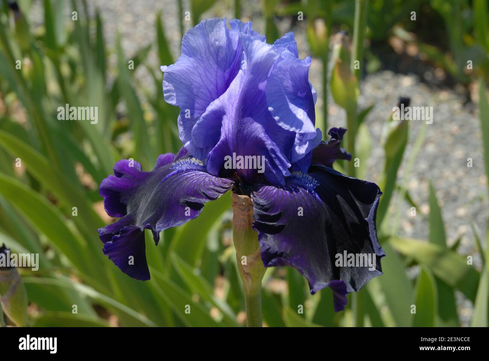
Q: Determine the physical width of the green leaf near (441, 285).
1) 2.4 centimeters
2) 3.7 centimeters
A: 1)
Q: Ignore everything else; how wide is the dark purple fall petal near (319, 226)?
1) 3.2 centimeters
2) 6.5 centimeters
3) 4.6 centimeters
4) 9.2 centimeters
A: 2)
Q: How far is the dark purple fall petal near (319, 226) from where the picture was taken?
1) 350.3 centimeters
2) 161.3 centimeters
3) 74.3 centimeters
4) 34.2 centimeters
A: 4)
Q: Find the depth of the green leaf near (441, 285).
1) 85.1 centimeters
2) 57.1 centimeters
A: 2)
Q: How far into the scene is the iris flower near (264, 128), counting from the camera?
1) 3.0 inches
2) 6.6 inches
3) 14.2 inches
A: 3)
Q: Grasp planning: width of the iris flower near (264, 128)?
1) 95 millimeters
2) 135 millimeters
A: 2)
